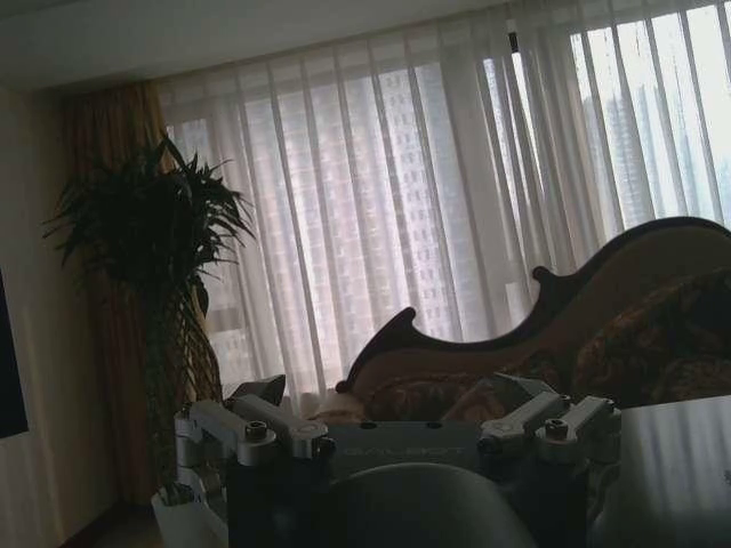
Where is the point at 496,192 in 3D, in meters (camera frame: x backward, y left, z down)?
(-2.349, -0.679, -0.453)

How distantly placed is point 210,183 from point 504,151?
1.483 m

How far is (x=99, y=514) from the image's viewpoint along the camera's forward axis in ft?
7.330

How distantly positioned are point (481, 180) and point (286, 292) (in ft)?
3.933

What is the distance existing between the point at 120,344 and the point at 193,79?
4.910 ft

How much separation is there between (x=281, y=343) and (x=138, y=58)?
154.8 centimetres

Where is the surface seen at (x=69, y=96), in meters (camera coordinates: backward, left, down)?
(-2.389, 1.593, -0.977)

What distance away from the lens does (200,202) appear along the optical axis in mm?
1707

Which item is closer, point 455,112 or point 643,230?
point 643,230

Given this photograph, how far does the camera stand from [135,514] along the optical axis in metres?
2.333

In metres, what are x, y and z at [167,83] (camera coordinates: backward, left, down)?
(-2.482, 1.107, -1.084)

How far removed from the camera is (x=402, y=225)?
2.387 metres

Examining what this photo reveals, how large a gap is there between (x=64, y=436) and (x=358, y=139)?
2.050 metres

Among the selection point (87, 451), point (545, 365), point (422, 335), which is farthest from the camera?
point (87, 451)

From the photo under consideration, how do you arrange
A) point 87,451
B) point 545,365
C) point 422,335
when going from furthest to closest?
point 87,451 > point 422,335 > point 545,365

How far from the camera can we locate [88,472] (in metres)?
2.199

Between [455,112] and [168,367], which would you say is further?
[455,112]

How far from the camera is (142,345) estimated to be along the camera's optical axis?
2311 millimetres

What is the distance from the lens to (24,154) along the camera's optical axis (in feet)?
6.948

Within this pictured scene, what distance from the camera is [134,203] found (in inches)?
62.58

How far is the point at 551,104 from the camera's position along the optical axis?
7.699 feet

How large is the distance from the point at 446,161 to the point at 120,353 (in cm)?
198.2

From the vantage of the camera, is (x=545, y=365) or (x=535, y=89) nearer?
(x=545, y=365)
